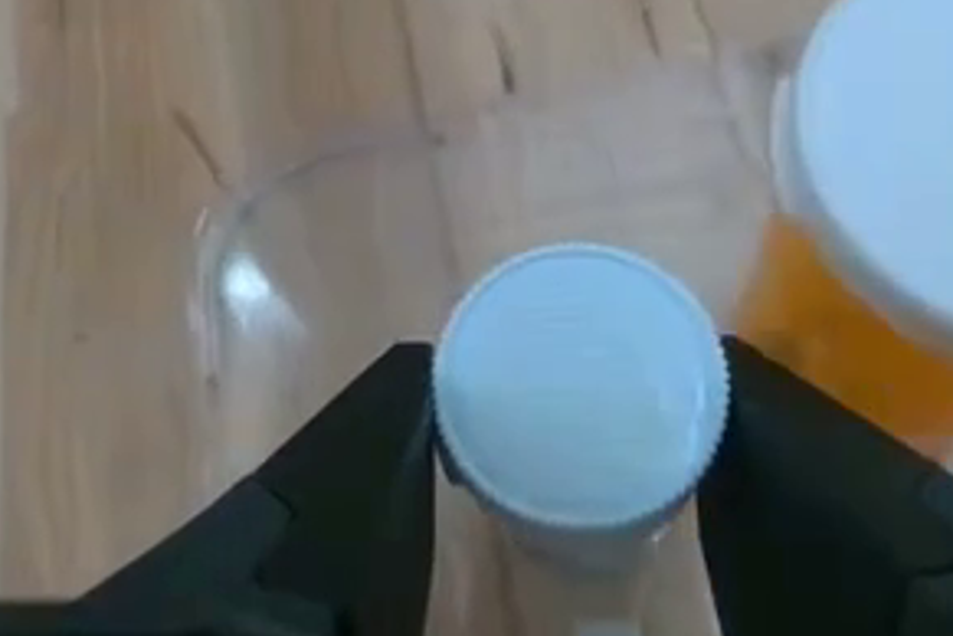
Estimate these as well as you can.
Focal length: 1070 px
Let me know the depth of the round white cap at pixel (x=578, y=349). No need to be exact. Somewhere near 10 cm.
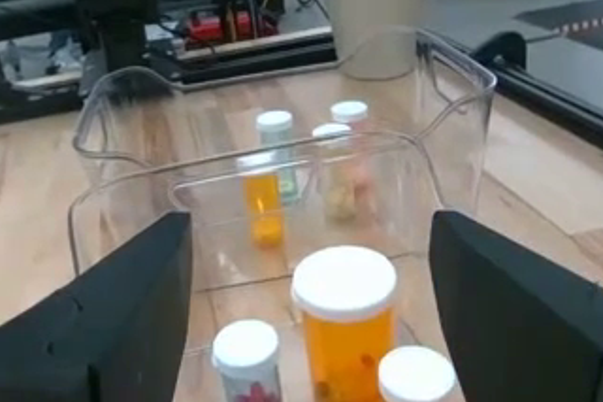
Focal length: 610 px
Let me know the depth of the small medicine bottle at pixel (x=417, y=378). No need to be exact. Somewhere near 22 cm.
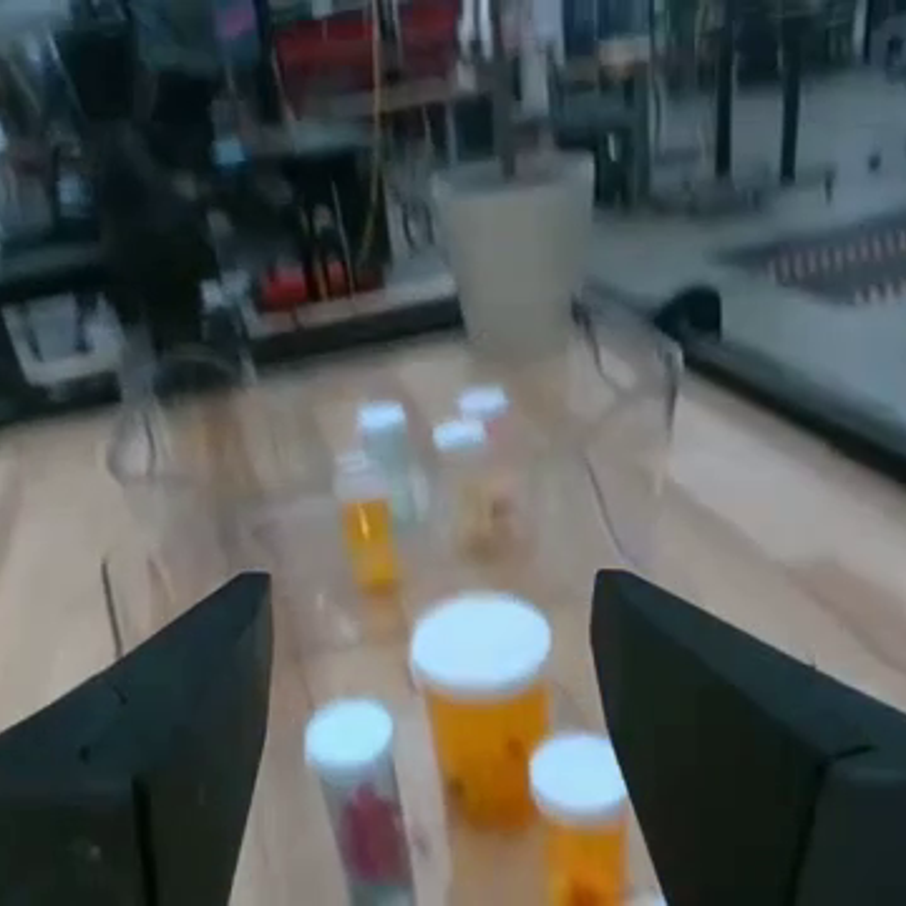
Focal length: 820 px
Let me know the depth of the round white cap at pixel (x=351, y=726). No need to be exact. Somewhere near 25 cm.
